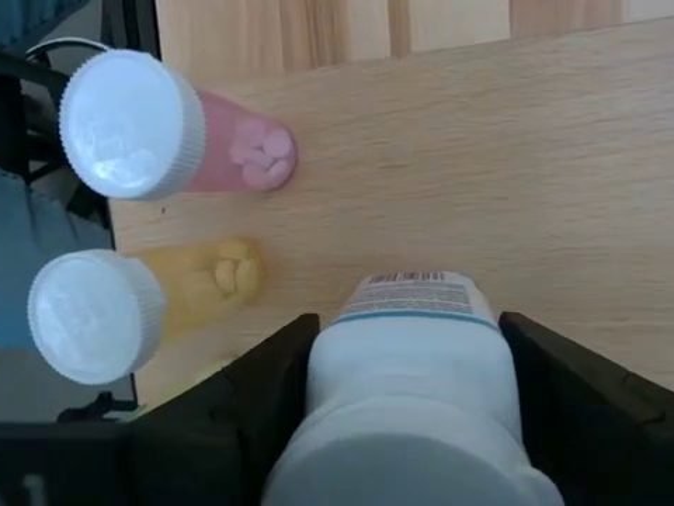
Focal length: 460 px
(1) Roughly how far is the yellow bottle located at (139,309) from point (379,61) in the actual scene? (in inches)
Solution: 3.6
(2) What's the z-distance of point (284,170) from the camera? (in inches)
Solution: 5.4
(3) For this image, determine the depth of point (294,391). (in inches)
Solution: 3.3
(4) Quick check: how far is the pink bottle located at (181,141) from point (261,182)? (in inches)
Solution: 1.9
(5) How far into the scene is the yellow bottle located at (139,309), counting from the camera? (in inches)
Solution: 3.5
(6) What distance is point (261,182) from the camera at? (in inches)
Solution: 5.1
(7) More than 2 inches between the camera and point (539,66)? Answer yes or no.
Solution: Yes
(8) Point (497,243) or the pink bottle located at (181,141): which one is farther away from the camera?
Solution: point (497,243)
